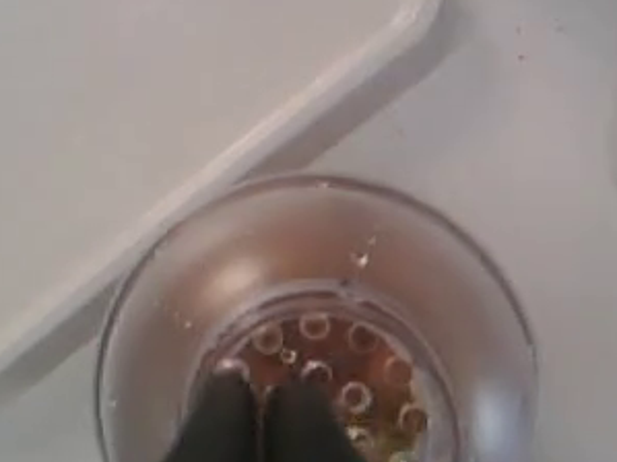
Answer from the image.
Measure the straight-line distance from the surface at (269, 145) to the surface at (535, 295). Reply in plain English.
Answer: The distance from the surface at (269, 145) to the surface at (535, 295) is 105 mm.
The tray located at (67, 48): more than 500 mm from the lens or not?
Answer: no
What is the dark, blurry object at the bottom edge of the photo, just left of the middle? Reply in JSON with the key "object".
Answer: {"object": "gripper fingers"}
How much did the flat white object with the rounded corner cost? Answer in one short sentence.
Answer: The photo doesn't show its price, so I can't tell.
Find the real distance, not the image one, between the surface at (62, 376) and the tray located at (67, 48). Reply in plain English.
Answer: A string stretched from the surface at (62, 376) to the tray located at (67, 48) would measure 117 mm.
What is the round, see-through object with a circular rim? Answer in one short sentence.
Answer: It is a clear container, such as a bowl or cup, seen from above.
